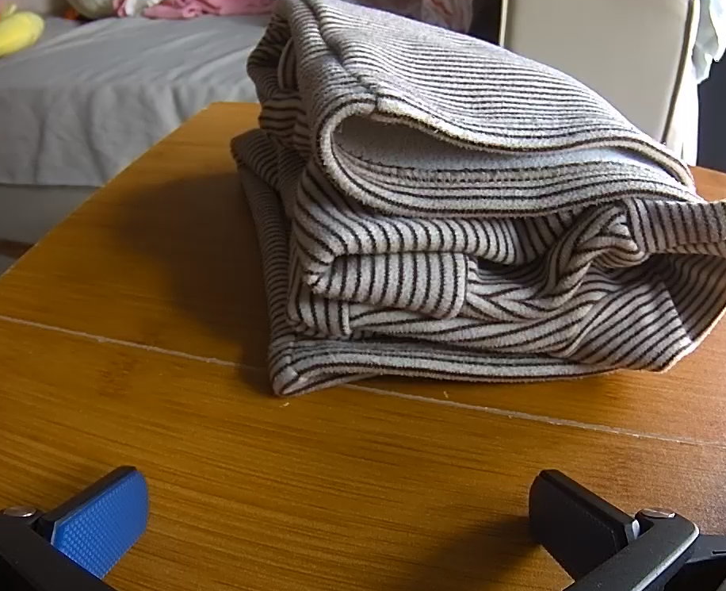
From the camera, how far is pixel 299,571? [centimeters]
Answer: 13.4
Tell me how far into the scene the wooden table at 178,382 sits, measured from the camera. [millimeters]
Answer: 186
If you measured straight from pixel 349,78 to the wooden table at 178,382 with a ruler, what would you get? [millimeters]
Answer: 109
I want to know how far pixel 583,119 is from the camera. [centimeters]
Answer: 19.0
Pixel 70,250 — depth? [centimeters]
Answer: 25.1
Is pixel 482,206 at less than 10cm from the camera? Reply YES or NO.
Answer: NO.
